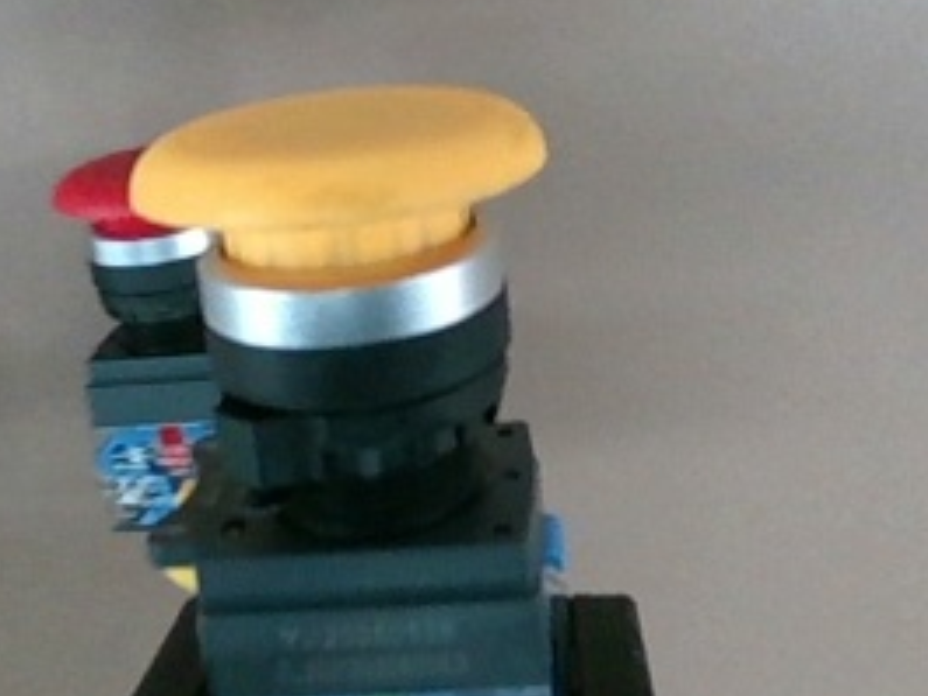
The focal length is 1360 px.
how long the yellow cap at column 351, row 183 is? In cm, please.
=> 3.8 cm
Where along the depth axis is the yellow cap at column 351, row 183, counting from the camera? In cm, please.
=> 12.3 cm
